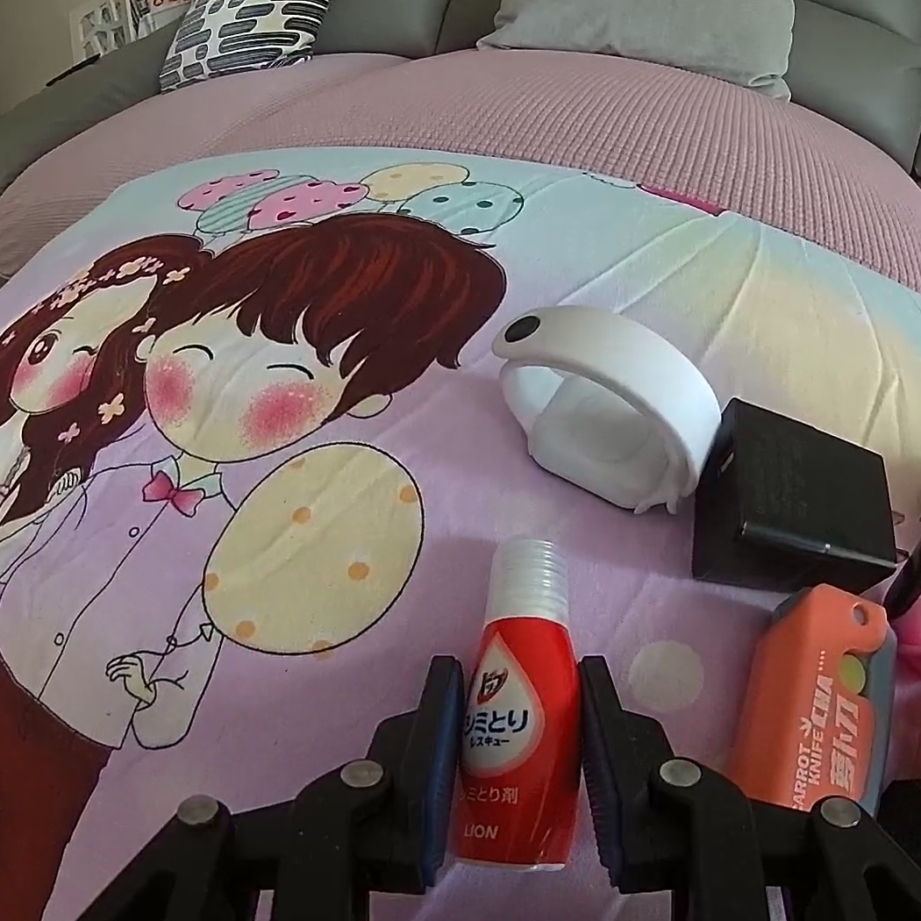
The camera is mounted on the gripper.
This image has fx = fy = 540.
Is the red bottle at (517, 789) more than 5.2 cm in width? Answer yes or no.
no
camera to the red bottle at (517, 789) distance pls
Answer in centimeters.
The red bottle at (517, 789) is at a depth of 9 cm.
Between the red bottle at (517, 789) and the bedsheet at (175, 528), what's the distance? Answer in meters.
A string stretched from the red bottle at (517, 789) to the bedsheet at (175, 528) would measure 0.12 m.
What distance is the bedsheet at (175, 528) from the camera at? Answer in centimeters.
The bedsheet at (175, 528) appears at a camera distance of 14 cm.
